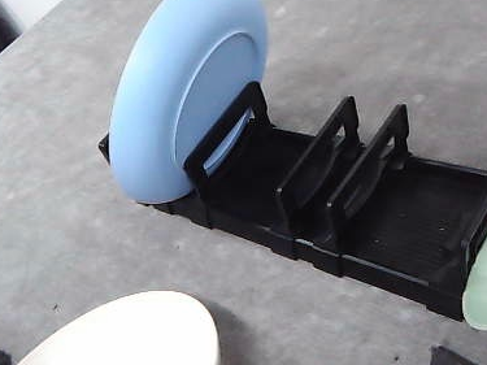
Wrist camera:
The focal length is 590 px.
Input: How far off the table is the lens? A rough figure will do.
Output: The camera is 14 inches above the table.
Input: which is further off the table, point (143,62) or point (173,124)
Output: The one that's higher is point (143,62).
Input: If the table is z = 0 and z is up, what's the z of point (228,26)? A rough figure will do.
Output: Measured up from the table, point (228,26) is at 6 inches.
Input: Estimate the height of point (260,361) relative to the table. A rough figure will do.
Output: Measured up from the table, point (260,361) is at 0 inches.
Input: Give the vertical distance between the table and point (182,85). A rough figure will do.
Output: Point (182,85) is 6 inches above the table.
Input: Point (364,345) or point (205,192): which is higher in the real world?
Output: Of point (364,345) and point (205,192), point (205,192) is higher.
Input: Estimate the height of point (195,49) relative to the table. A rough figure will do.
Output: Point (195,49) is 6 inches above the table.
